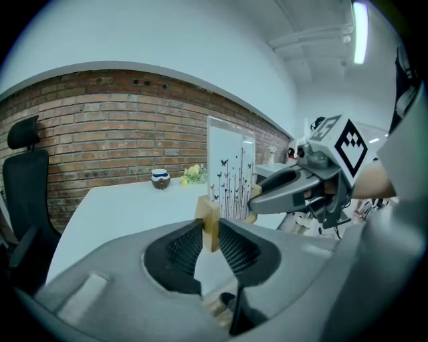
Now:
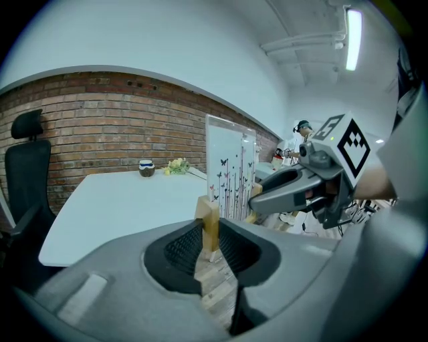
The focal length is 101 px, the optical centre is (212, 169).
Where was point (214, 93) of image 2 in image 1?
[229, 92]
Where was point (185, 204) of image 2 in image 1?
hidden
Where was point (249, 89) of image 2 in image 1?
[262, 87]
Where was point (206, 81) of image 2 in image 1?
[221, 78]
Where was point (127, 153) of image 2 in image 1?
[136, 161]
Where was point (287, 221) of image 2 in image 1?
[304, 224]
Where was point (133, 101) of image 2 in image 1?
[140, 102]
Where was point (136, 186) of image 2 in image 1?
[150, 202]
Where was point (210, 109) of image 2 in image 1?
[224, 109]
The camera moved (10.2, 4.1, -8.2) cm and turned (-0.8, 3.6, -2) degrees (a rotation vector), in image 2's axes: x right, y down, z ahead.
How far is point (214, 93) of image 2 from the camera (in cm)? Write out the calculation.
Match in image 1: (229, 92)
Lens distortion: too large to triangulate
Estimated depth ≈ 78.2 cm
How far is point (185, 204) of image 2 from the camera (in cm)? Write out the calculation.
Match in image 1: hidden, so can't triangulate
Estimated depth ≈ 38.6 cm
